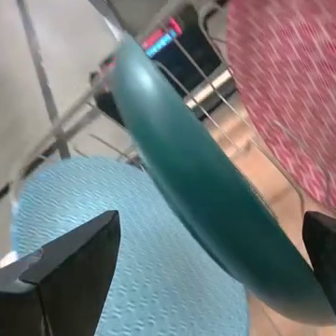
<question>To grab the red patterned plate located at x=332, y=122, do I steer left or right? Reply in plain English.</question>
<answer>Looks like right.</answer>
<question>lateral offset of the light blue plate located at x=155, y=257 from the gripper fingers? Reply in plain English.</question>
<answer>It comes to 3.7 cm to the left.</answer>
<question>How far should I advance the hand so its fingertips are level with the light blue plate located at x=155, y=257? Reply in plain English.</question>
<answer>Estimated 12.6 cm.</answer>
